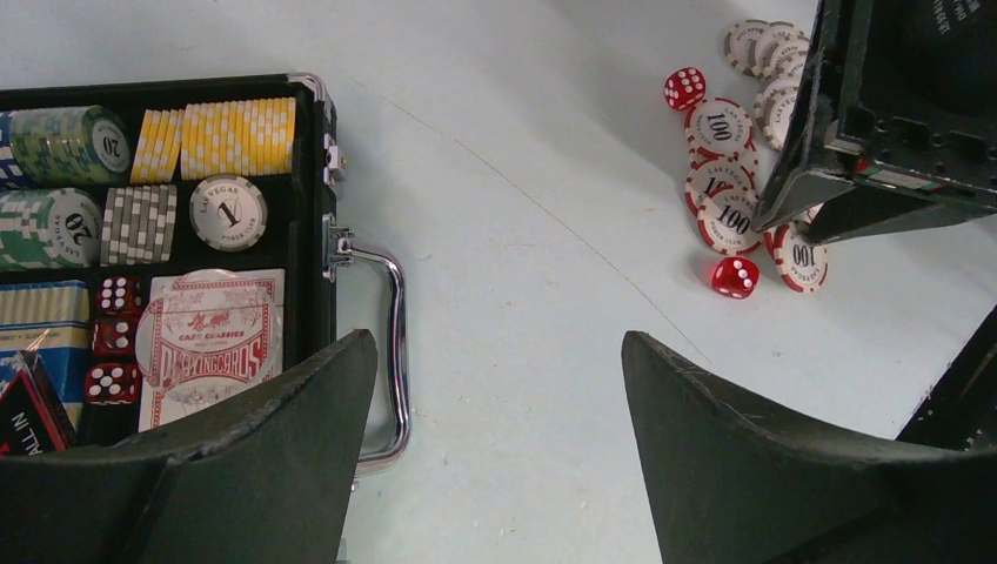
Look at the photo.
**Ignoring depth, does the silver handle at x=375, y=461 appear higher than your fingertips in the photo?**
no

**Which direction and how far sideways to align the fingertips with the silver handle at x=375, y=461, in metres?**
left: 0.057

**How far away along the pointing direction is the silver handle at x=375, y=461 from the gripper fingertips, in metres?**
0.006

